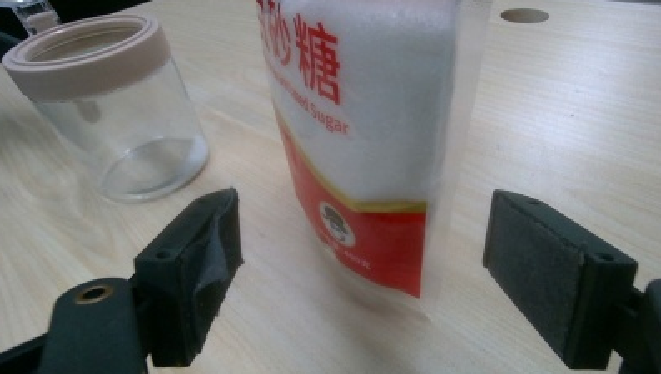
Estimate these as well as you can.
| depth at the point at <383, 333> | 0.15 metres |
| depth at the point at <651, 128> | 0.23 metres |
| depth at the point at <278, 296> | 0.17 metres |
| depth at the point at <267, 310> | 0.17 metres |
| depth at the point at <460, 173> | 0.22 metres |
